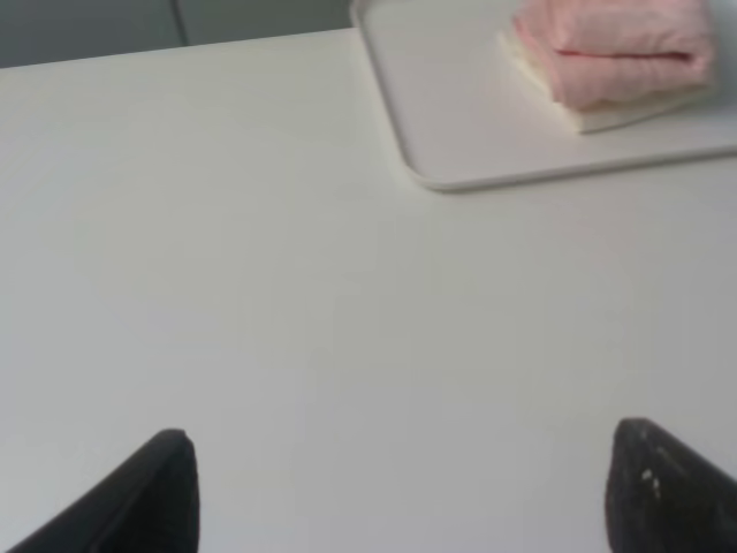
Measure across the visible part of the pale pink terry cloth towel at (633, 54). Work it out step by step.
Real size ≈ 14.1 cm
Opposite edges: (532, 54), (714, 54)
Size in pixels = 714 - 532 = 182 px
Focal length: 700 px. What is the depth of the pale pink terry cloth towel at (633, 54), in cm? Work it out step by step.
Distance from the camera = focal length × real size / size in pixels = 700 × 14.1 / 182 = 54.2 cm
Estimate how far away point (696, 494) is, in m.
0.086
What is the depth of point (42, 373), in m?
0.432
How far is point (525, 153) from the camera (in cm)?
56.7
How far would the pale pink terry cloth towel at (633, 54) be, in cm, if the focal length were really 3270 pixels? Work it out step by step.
Distance from the camera = focal length × real size / size in pixels = 3270 × 14.1 / 182 = 253.3 cm
